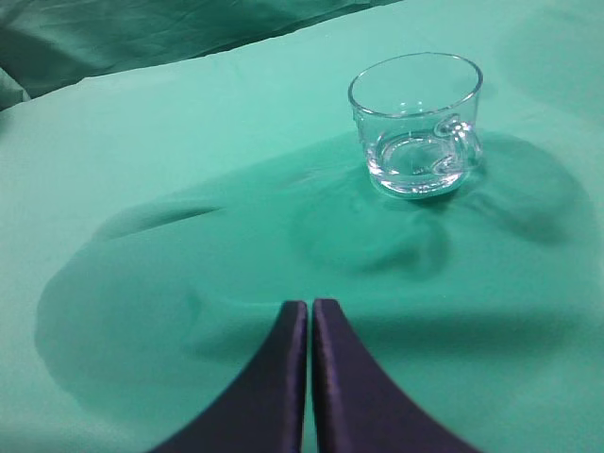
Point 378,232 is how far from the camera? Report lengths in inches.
12.7 in.

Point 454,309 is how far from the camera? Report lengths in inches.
10.4 in.

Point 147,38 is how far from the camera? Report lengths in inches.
30.1 in.

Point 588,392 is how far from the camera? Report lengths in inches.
8.6 in.

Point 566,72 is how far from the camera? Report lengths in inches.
17.0 in.

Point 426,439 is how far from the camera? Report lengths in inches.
2.5 in.

